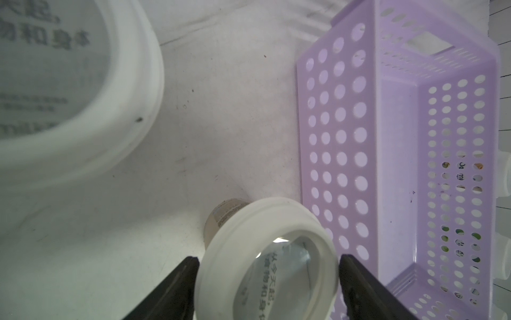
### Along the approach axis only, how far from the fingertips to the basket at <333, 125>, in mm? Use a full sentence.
The fingertips would come level with the basket at <333, 125> after a forward move of 65 mm.

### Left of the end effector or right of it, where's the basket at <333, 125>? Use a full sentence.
Horizontally, the basket at <333, 125> is offset from the gripper to the right.

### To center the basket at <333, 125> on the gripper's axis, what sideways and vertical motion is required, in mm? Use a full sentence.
The alignment correction needed for the basket at <333, 125> in the end effector's frame is 51 mm right and 50 mm up.

